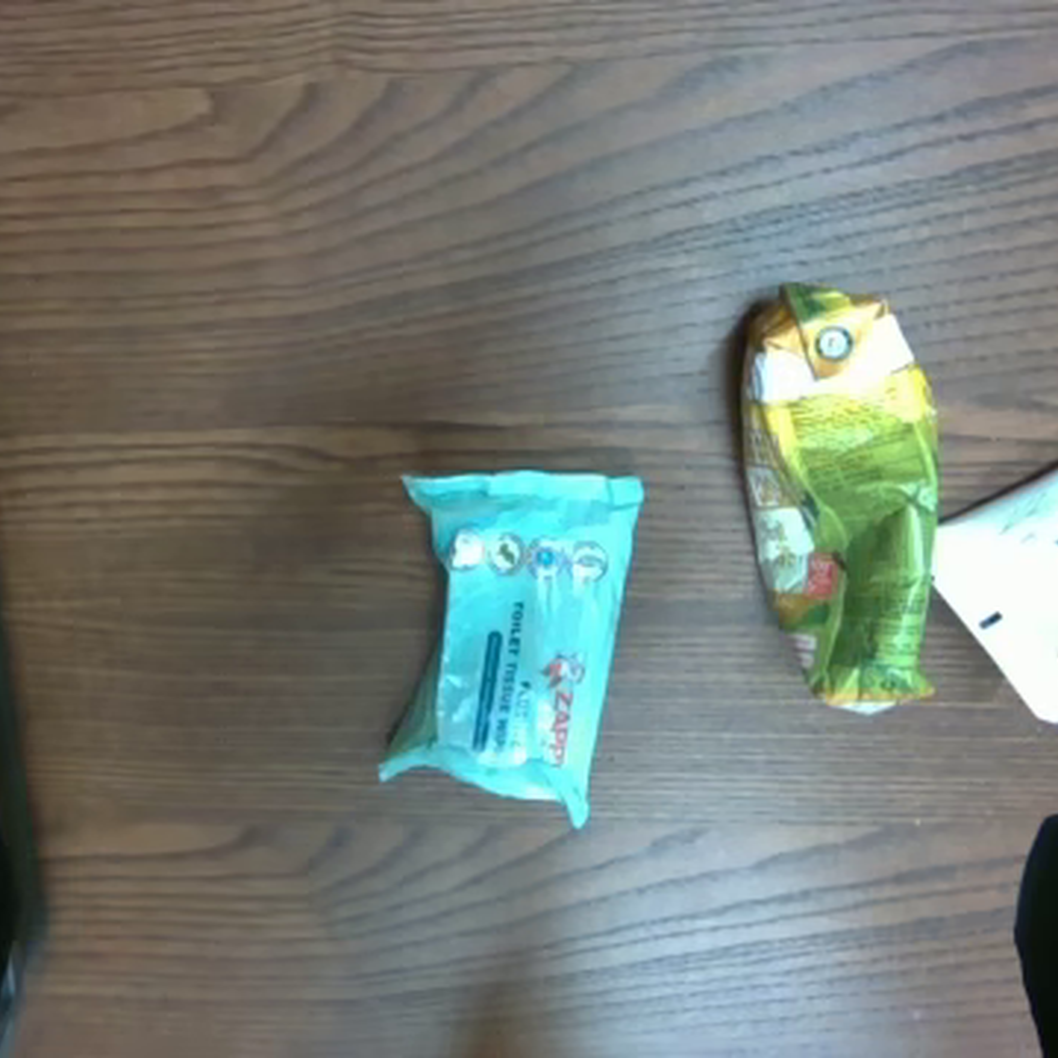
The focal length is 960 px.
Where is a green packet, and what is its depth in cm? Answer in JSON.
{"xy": [841, 492], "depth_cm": 30.4}
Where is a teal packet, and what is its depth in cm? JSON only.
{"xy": [512, 665], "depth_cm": 33.9}
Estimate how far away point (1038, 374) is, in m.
0.335
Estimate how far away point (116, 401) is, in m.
0.368
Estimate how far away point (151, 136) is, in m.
0.349
